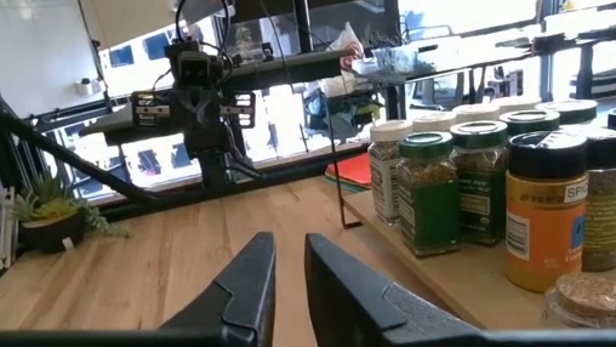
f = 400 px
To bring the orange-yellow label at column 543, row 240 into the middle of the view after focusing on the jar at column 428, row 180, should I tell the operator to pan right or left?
right
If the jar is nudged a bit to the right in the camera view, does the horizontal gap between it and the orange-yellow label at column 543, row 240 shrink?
yes
